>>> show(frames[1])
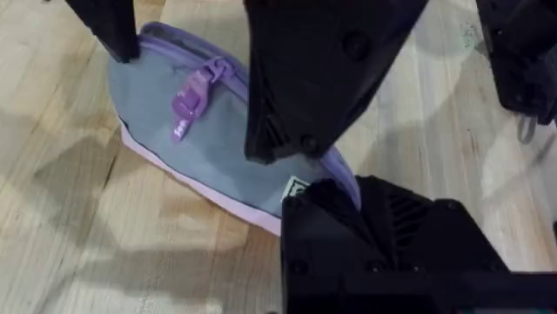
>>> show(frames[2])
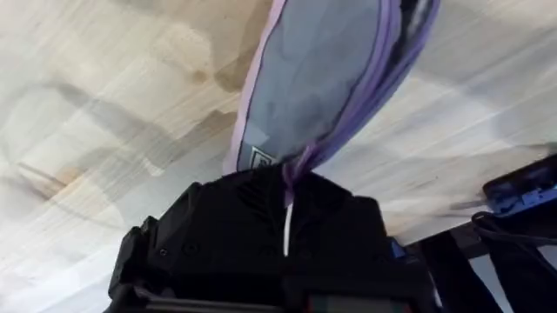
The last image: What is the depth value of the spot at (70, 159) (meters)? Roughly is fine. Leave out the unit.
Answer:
0.30
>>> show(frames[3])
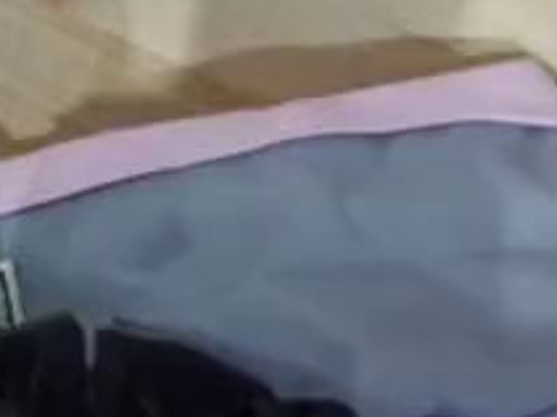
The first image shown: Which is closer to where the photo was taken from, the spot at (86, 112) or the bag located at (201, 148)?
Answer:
bag located at (201, 148)
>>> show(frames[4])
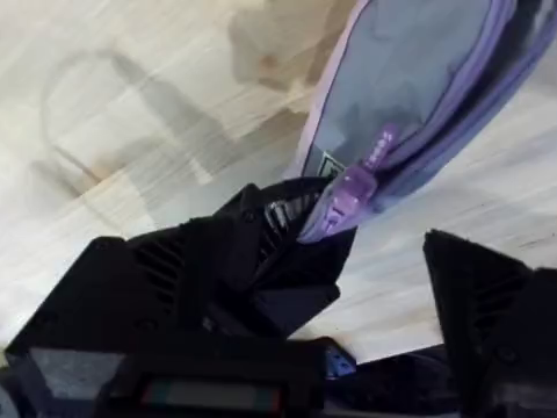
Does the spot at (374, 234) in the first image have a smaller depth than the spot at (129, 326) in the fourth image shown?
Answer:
no
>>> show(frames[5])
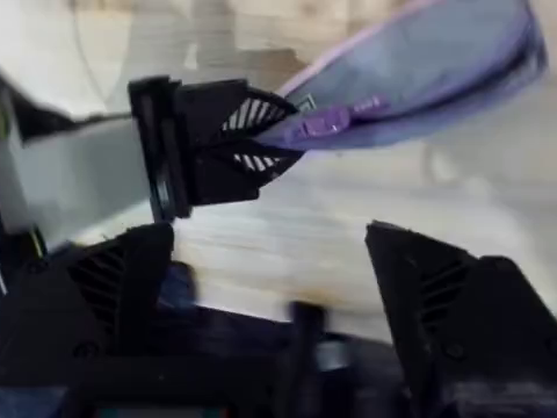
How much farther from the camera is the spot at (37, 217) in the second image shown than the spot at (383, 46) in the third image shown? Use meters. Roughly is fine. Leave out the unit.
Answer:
0.08
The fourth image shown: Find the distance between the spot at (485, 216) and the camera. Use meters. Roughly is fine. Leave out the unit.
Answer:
0.36
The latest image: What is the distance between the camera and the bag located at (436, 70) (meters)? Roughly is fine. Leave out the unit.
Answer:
0.26
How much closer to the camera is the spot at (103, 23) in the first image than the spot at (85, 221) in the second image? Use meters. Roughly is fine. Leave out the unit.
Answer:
0.20
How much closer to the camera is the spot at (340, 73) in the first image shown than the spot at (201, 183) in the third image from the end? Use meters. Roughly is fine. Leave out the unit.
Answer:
0.15
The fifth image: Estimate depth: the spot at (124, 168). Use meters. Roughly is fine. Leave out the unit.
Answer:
0.27
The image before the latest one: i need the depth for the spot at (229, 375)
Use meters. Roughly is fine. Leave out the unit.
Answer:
0.10
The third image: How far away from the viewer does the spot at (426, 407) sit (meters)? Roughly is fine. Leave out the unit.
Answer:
0.20
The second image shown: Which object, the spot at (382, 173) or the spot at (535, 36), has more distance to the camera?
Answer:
spot at (382, 173)
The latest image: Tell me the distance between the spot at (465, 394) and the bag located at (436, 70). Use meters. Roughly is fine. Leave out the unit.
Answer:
0.21
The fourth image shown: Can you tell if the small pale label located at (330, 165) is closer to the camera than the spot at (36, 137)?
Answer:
yes
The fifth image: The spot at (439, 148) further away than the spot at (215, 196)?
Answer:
yes
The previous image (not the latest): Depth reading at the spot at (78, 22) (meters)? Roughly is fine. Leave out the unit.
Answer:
0.28
